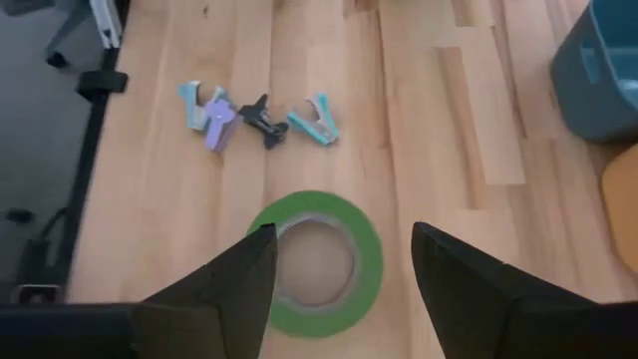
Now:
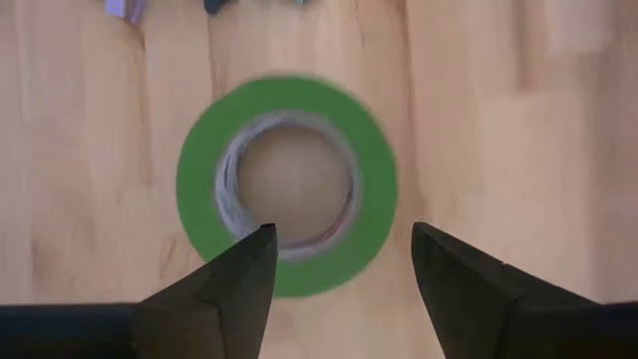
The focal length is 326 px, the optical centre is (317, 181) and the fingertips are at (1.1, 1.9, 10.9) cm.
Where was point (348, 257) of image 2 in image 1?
[348, 309]
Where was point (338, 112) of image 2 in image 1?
[347, 217]
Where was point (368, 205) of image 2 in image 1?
[363, 276]
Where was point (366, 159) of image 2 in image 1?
[362, 245]
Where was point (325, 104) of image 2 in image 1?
[339, 212]
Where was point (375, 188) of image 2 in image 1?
[367, 263]
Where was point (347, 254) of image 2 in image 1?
[348, 306]
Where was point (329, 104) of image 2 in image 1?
[341, 212]
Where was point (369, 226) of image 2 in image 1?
[362, 287]
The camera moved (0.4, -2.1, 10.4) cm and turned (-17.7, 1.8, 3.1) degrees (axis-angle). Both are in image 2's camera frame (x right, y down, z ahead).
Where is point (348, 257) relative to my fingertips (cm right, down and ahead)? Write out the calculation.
Match in image 1: (348, 309)
Lens distortion: small
Corrected for the turn = (348, 309) rotated by (17.7, -1.8, -3.1) degrees = (340, 201)
Disparity in y = 201 − 257 = -56 px
Pixels from centre = 201 − 181 = 20 px
Depth = (focal length × move down − pixels from centre × move ahead) ÷ disparity = (326 × (-2.1) − 20 × 10.4) ÷ (-56) = (-684.6 − 208) ÷ (-56) = -892.6 ÷ (-56) = 15.9 cm
Right of the camera = (x − centre x) × depth ÷ focal length = (348 − 317) × 15.9 ÷ 326 = 1.5 cm
Down from the camera = (y − centre y) × depth ÷ focal length = (257 − 181) × 15.9 ÷ 326 = 3.7 cm
From the fingertips = (right, down, depth) − fingertips = (1.5, 3.7, 15.9) − (1.1, 1.9, 10.9) = (0.4, 1.8, 5.0) cm
Between the fingers? no
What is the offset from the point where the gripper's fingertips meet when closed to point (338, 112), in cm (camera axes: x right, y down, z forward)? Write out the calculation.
Match in image 1: (347, 217)
Lens distortion: small
Corrected for the turn = (347, 217) rotated by (17.7, -1.8, -3.1) degrees = (336, 114)
Disparity in x = 336 − 338 = -2 px, too small to triangulate
Estimated depth ≈ 16.8 cm
Right of the camera = (x − centre x) × depth ÷ focal length = (338 − 317) × 16.8 ÷ 326 = 1.1 cm
Down from the camera = (y − centre y) × depth ÷ focal length = (112 − 181) × 16.8 ÷ 326 = -3.6 cm
From the fingertips = (right, down, depth) − fingertips = (1.1, -3.6, 16.8) − (1.1, 1.9, 10.9) = (0.0, -5.5, 5.9) cm
Between the fingers? no
